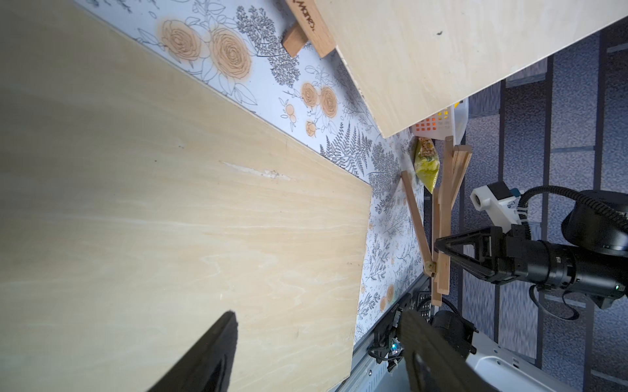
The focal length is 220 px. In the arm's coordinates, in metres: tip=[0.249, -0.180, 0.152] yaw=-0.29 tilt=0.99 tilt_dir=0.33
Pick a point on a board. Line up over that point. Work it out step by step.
Board: at (173, 214)
Going straight down, the gripper lands at: (195, 268)
Error right in the image ≈ -0.016 m
Error up in the image ≈ 0.040 m
Image right, in the arm's axes = (cos(yaw), sin(yaw)) = (cos(-0.29), sin(-0.29)) = (0.958, -0.286)
Image up, in the arm's axes = (-sin(yaw), cos(yaw)) = (0.286, 0.958)
Move = error right × image right + error up × image up = -0.016 × (0.958, -0.286) + 0.040 × (0.286, 0.958) = (-0.004, 0.043) m
Target = tip + move = (0.249, -0.180) + (-0.004, 0.043) = (0.245, -0.137) m
Length of the move = √((-0.004)² + 0.043²) = 0.043 m
Lined up to begin with (within 0.02 m)? 0.043 ≥ 0.02, so no
